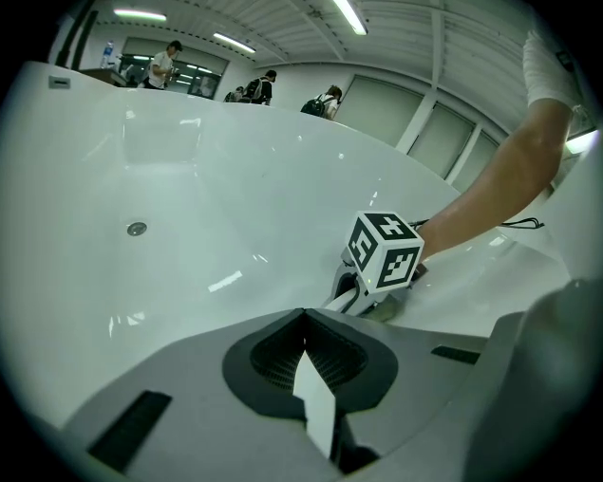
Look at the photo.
- camera range to the point at (192,268) (cm): 33
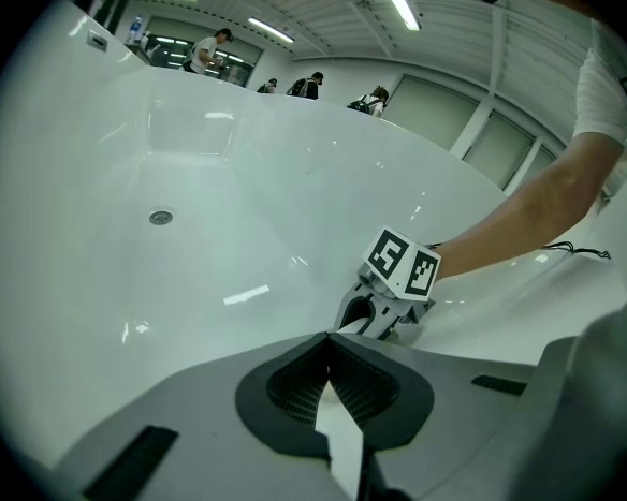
- camera range to the point at (363,241) (cm): 38
